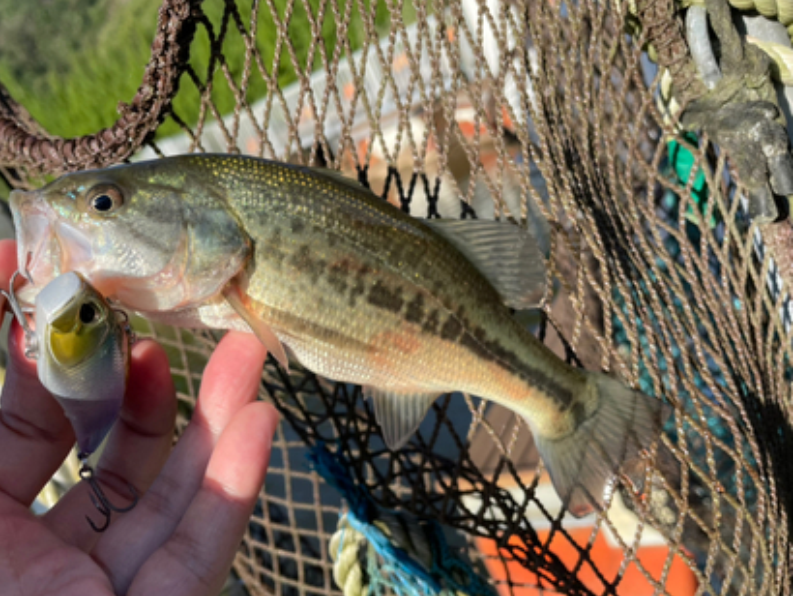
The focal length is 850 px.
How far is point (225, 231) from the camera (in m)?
0.241
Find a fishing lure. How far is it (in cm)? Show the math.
Pixel: (80, 364)
Edges: (57, 277), (118, 511)
Size in the image = √((118 − 57)² + (511 − 277)²) = 242 px
True size ≈ 6.2 cm
Distance from the camera = focal length × true size ÷ size in the image = 850 × 6.2 ÷ 242 = 21.8 cm
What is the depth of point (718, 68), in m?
0.343
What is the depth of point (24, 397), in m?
0.259
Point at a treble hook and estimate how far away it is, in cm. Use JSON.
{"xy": [14, 308], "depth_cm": 23.1}
